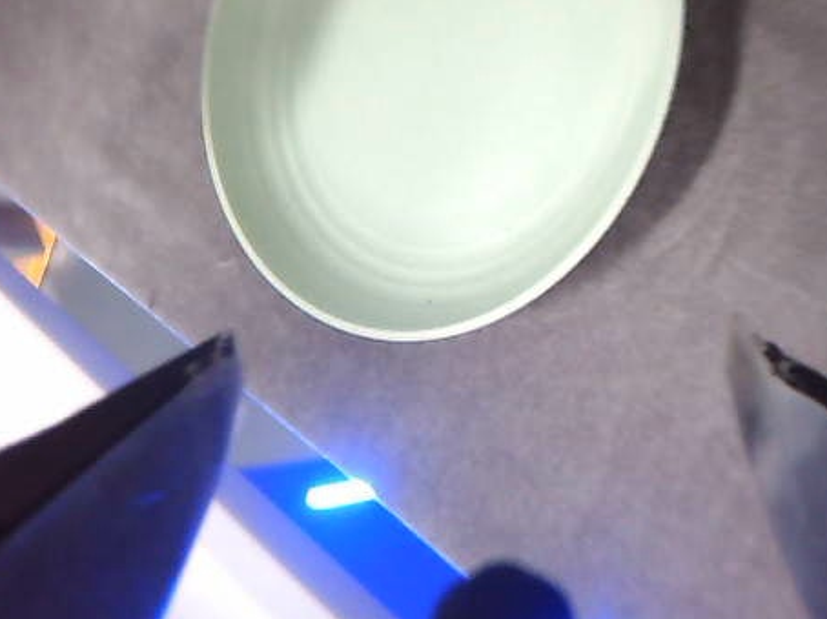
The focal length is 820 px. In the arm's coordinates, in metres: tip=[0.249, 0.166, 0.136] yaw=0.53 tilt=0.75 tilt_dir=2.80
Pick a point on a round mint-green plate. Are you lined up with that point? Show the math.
Round mint-green plate: pixel (441, 57)
Going straight down, the gripper lands at: (705, 353)
Error right in the picture ~ -0.088 m
Error up in the picture ~ 0.103 m
Picture right, in the arm's axes = (cos(yaw), sin(yaw)) = (cos(0.53), sin(0.53)) = (0.863, 0.506)
Picture up, in the arm's axes = (-sin(yaw), cos(yaw)) = (-0.506, 0.863)
Move = error right * picture right + error up * picture up = -0.088 * (0.863, 0.506) + 0.103 * (-0.506, 0.863) = (-0.128, 0.044) m
Target = tip + move = (0.249, 0.166) + (-0.128, 0.044) = (0.121, 0.210) m
Length of the move = sqrt((-0.128)**2 + 0.044**2) = 0.135 m
Lined up (within 0.02 m)? 0.135 >= 0.02, so no
